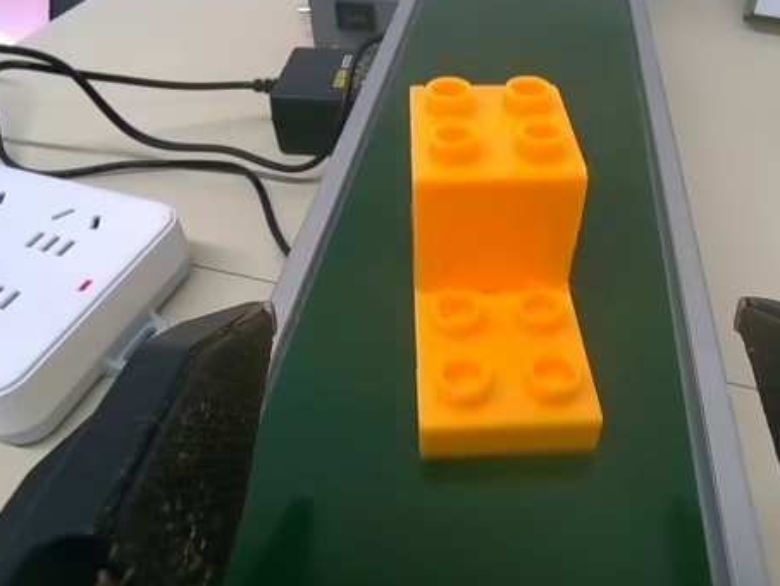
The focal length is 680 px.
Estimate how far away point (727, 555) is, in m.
0.111
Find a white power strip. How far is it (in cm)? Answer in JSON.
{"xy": [4, 286], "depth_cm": 21.8}
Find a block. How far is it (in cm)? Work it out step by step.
Position in the image: (500, 259)
Edge pixels: (495, 84), (511, 454)
Apparent size = √((511 - 495)² + (454 - 84)²) = 370 px
Real size ≈ 7.3 cm
Depth = focal length · real size / apparent size = 680 · 7.3 / 370 = 13.4 cm
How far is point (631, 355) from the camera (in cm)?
14.4
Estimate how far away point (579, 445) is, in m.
0.124
